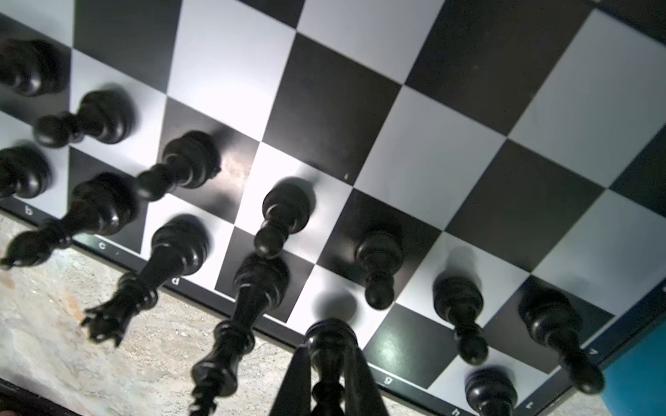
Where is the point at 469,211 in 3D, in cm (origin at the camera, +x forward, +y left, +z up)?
(9.5, -4.2, -0.1)

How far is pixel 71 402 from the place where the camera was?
210 millimetres

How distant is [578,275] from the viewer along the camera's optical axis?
100 mm

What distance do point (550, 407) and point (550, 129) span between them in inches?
4.13

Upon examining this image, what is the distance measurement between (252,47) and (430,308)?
0.10m

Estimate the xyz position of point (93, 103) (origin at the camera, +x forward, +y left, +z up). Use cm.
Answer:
(8.8, 7.1, 2.9)

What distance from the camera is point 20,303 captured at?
6.82 inches

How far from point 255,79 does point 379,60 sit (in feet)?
0.12

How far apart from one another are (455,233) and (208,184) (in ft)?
0.27

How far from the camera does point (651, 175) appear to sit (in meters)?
0.08

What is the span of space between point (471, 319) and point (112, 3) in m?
0.14

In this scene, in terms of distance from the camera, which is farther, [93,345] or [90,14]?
[93,345]

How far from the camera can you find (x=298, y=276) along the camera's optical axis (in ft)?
0.38

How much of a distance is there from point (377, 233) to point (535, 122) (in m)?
0.05

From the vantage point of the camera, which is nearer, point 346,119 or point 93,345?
point 346,119

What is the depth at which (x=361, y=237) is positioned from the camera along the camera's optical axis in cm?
10.4

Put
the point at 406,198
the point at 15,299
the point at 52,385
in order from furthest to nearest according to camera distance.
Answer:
1. the point at 52,385
2. the point at 15,299
3. the point at 406,198

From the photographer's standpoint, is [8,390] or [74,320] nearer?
[74,320]

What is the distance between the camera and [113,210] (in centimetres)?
10.5

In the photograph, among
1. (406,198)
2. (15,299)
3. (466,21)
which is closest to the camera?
(466,21)

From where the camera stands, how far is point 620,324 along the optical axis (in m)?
0.11

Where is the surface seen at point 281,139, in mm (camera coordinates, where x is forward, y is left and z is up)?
(93, 16, 20)

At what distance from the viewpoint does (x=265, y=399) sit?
0.18 meters
